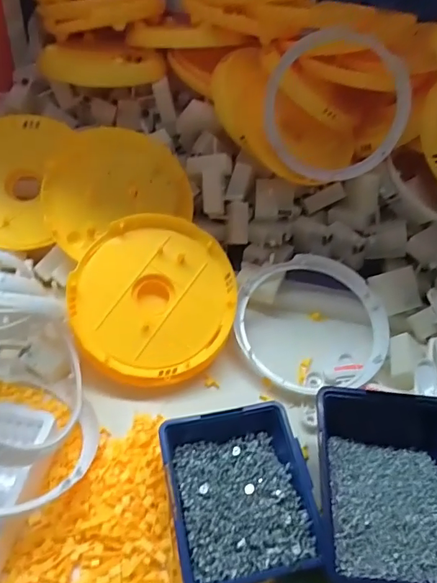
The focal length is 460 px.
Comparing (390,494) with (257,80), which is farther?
(257,80)

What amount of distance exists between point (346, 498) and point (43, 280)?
42.3cm

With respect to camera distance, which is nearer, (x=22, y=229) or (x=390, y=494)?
(x=390, y=494)

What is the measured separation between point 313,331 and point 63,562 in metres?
0.366

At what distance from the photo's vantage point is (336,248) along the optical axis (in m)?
0.650

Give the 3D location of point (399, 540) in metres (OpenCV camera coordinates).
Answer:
(0.150, 0.206, 0.386)

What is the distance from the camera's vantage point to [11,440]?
456mm

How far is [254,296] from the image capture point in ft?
1.948

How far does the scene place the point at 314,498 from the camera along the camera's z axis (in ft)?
1.300

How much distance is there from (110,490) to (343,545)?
207mm

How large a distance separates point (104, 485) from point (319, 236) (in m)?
0.418

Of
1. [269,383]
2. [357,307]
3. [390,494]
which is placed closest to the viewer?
[390,494]

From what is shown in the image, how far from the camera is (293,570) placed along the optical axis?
0.369 meters

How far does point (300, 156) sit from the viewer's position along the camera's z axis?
68.1 cm

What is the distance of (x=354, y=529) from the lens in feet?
1.279

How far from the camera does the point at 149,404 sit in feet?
1.721

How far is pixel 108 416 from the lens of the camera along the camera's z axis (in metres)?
0.515

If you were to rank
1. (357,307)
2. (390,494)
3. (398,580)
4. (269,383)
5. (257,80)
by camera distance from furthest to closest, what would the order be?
(257,80), (357,307), (269,383), (390,494), (398,580)

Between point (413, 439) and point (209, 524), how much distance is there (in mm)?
233

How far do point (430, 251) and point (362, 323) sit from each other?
0.426ft

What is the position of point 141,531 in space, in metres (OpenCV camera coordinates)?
(-0.067, 0.209, 0.405)

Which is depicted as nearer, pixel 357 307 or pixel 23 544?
pixel 23 544

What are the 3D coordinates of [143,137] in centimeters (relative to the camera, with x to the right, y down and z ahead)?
(-10.0, -20.5, 61.7)
